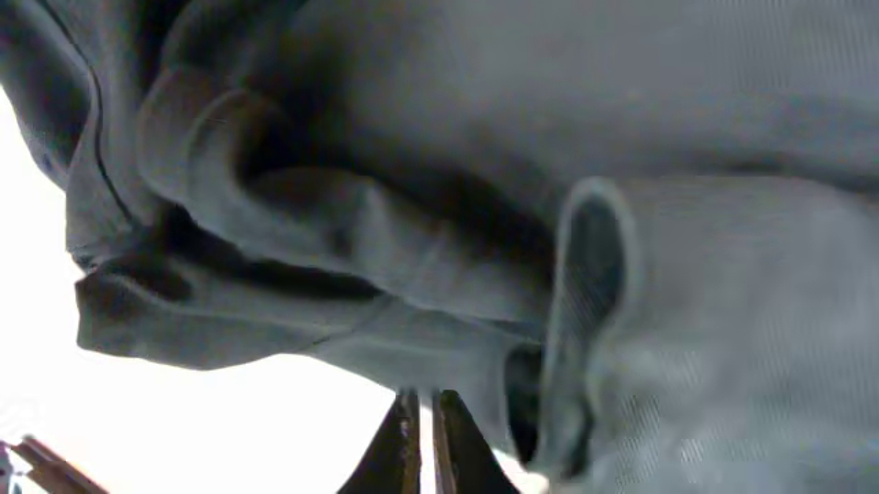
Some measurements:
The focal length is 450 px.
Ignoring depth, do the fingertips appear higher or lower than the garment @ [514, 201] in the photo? In the photo, the fingertips appear lower than the garment @ [514, 201].
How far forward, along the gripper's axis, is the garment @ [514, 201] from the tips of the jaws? Around 0.047 m to go.
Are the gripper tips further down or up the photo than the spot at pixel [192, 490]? The gripper tips are further up in the photo.
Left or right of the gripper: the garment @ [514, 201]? The garment @ [514, 201]? right.
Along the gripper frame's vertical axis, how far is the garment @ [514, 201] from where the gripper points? Target offset 0.031 m up.
